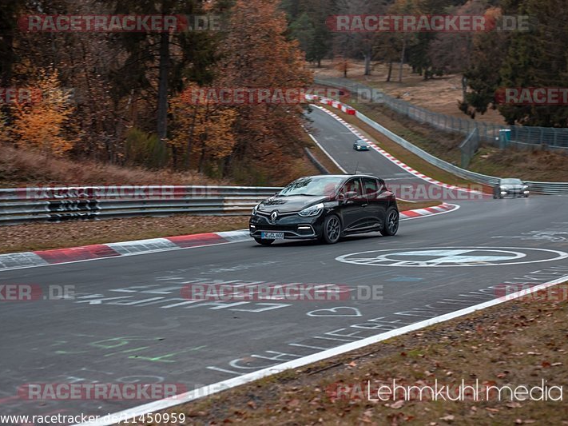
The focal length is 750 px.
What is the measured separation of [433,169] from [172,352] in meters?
62.4

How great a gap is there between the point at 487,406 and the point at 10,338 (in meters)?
4.84

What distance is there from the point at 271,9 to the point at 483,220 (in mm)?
21674

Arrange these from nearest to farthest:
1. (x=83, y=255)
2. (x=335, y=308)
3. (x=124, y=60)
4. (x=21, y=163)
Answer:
1. (x=335, y=308)
2. (x=83, y=255)
3. (x=21, y=163)
4. (x=124, y=60)

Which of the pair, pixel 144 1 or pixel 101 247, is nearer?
pixel 101 247

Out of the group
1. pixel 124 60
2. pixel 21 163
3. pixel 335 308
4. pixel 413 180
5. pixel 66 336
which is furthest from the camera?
pixel 413 180

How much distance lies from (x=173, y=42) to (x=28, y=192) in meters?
15.2

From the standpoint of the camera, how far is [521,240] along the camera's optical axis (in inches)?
692

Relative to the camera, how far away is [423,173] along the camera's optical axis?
65.3 meters

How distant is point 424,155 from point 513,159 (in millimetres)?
10971

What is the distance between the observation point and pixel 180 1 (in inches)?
1211

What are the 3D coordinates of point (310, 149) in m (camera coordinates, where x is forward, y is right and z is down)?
(72.01, 2.54, -6.08)

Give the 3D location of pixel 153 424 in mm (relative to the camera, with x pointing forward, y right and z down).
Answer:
(4982, -869, 1408)

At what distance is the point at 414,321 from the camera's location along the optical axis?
857 cm

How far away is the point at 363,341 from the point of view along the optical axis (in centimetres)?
745

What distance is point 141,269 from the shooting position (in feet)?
42.8

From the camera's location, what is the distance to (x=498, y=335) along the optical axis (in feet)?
24.9

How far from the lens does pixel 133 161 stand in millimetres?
29188

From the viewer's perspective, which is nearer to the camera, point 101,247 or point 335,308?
point 335,308

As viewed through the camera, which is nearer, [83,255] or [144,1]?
[83,255]

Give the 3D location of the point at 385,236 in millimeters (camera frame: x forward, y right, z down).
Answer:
(19398, 2634, 602)

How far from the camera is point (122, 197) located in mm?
20738

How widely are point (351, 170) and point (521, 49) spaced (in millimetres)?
21166
